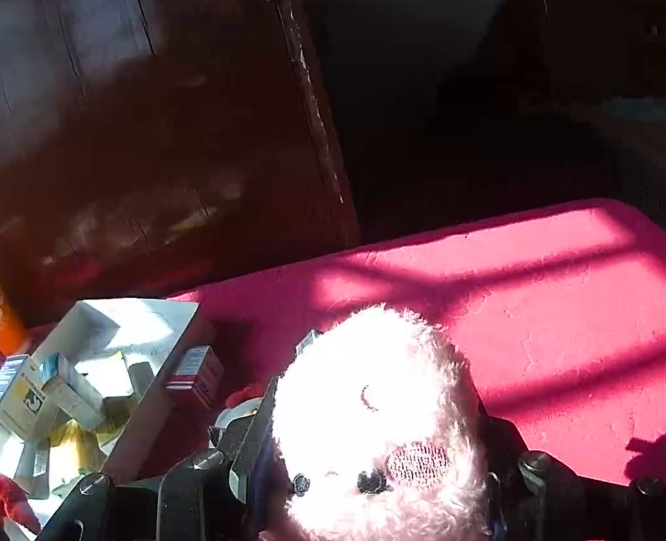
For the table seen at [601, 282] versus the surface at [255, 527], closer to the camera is the surface at [255, 527].
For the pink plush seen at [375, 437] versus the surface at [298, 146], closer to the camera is the pink plush seen at [375, 437].
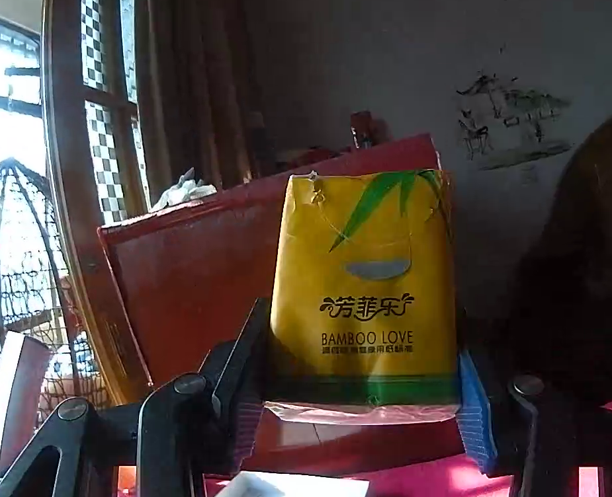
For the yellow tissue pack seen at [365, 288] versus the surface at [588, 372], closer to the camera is the yellow tissue pack seen at [365, 288].
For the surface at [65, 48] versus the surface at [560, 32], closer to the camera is the surface at [65, 48].
